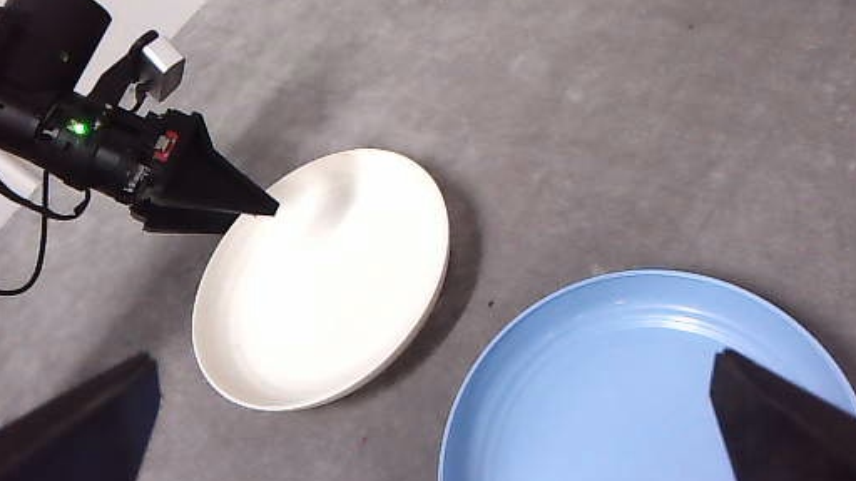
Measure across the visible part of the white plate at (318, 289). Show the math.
Actual size ≈ 19.7 cm
Edges: (216, 388), (429, 175)
Apparent size = √((429 - 216)² + (388 - 175)²) = 301 px
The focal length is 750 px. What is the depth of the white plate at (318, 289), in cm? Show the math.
Distance from the camera = focal length · actual size / apparent size = 750 · 19.7 / 301 = 49.1 cm
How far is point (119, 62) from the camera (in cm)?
48.5
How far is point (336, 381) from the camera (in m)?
0.460
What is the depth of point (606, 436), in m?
0.382
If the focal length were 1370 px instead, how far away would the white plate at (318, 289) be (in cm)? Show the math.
Distance from the camera = focal length · actual size / apparent size = 1370 · 19.7 / 301 = 89.7 cm
